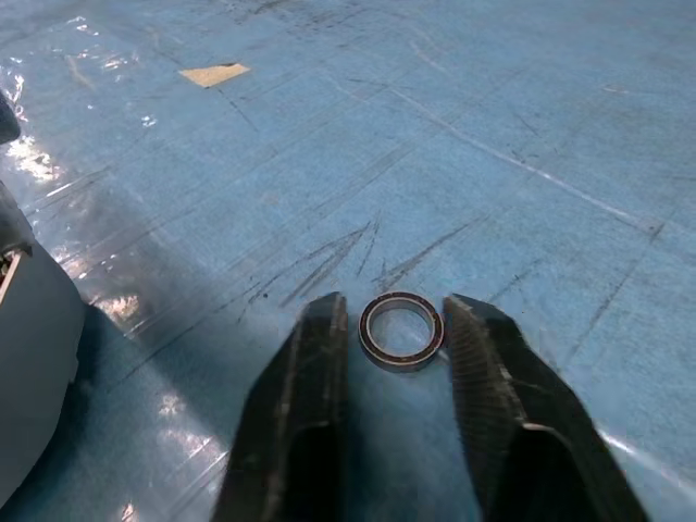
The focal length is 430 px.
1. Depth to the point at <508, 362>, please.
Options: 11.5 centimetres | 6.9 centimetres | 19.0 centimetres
6.9 centimetres
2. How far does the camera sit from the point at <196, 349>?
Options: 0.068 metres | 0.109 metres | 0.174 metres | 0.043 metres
0.109 metres
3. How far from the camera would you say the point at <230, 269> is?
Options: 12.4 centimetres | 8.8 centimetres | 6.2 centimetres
12.4 centimetres
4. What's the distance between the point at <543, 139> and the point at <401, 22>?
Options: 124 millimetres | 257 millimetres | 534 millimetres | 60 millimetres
124 millimetres
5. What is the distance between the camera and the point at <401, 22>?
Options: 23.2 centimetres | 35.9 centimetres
23.2 centimetres
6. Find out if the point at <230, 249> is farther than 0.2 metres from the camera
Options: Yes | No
No
